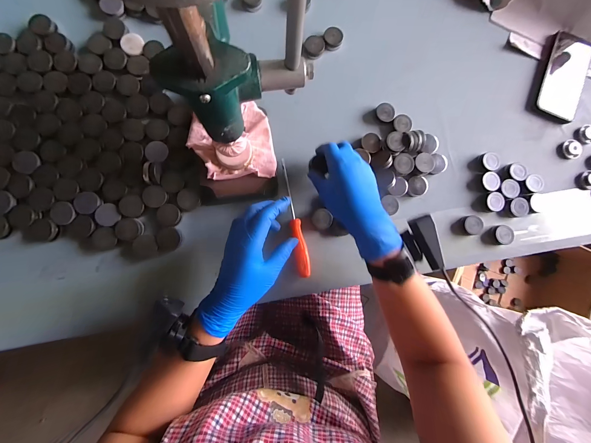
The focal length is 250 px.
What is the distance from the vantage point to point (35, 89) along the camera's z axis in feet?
1.22

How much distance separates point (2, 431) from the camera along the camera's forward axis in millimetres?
1040

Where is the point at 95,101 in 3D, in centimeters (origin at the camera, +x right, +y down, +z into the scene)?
(-30.0, -17.9, 37.8)

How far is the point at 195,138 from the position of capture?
0.37m

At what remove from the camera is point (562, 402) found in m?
0.55

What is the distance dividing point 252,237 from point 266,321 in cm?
26.0

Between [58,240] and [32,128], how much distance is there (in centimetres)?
16.8

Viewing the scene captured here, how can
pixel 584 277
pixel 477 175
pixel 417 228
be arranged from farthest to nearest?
pixel 584 277 → pixel 477 175 → pixel 417 228

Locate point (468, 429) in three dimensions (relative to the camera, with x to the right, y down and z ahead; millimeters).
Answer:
(166, 199, 242)

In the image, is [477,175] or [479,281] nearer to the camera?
[477,175]

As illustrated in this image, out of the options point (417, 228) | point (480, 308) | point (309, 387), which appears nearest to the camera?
point (417, 228)

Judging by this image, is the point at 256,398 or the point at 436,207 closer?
the point at 256,398

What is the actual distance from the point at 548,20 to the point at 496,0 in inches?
4.62

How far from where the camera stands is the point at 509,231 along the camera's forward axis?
1.407ft

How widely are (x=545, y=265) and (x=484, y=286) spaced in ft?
0.93

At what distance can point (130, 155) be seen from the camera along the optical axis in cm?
37.8

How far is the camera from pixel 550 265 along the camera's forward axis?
44.75 inches

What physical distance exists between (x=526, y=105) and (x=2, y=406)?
6.467 feet

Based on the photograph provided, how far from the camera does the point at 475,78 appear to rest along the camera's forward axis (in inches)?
18.33

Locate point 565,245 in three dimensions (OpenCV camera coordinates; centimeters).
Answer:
(46.8, 4.1, 43.7)

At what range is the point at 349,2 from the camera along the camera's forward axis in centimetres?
46.4

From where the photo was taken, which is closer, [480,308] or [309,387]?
[309,387]

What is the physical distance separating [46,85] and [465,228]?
69.2 centimetres
